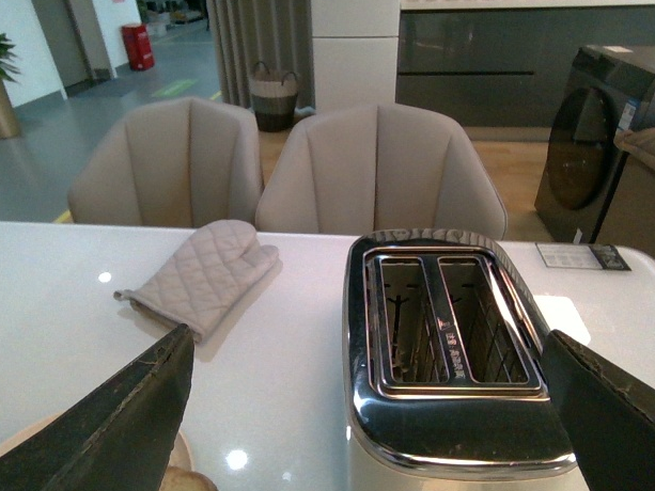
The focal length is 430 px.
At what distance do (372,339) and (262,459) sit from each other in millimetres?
217

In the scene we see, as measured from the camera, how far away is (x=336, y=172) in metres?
0.900

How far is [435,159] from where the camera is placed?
881 millimetres

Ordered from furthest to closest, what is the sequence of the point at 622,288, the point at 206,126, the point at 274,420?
1. the point at 206,126
2. the point at 622,288
3. the point at 274,420

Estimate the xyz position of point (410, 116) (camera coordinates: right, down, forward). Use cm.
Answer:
(17.5, -27.0, 88.9)

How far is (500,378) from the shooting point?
0.333 metres

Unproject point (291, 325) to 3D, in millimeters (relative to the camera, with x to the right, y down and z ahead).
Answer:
(-50, 111, 593)

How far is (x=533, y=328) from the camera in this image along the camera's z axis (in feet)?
1.036

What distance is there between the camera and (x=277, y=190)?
0.853 metres

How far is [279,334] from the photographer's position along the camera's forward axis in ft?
1.894

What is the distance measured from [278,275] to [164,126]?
0.532 meters

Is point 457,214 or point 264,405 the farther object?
point 457,214

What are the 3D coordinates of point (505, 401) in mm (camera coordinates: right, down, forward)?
(110, 97, 259)

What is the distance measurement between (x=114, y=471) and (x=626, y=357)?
2.084ft

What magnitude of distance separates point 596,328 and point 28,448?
0.668 meters

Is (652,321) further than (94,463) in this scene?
Yes

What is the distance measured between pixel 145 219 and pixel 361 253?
2.632 feet

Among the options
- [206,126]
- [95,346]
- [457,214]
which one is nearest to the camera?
[95,346]

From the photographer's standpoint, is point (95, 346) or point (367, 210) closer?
point (95, 346)

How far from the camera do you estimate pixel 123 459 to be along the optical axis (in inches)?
2.83

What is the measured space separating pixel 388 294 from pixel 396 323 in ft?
0.118

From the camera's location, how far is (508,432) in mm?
242

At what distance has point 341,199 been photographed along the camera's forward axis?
91.3 cm
